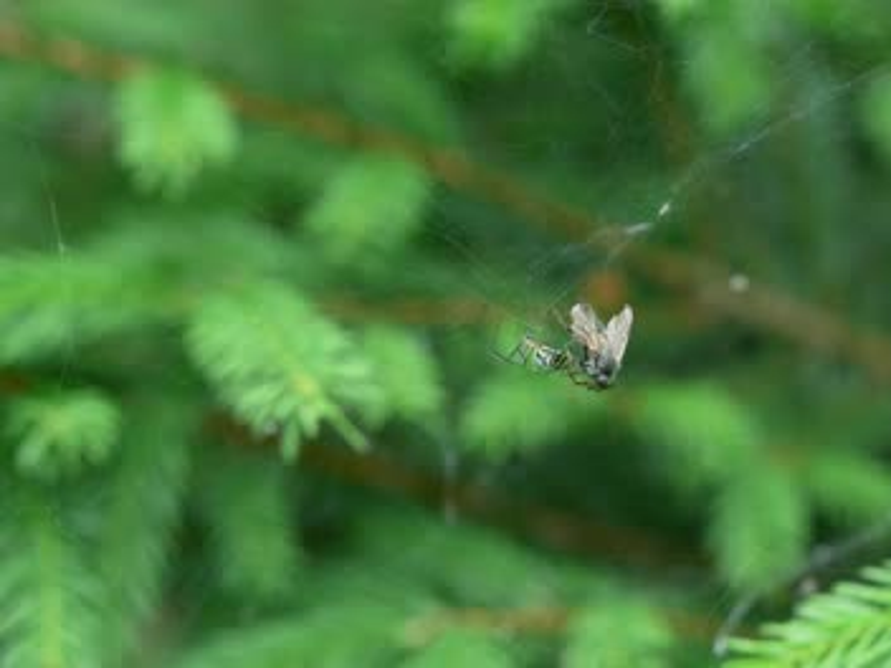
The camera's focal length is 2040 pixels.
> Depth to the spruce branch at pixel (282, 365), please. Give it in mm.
257
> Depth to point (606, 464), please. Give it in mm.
347
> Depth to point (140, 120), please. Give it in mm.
285
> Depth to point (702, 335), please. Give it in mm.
344
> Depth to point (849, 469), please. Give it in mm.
311
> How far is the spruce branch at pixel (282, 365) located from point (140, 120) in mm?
50
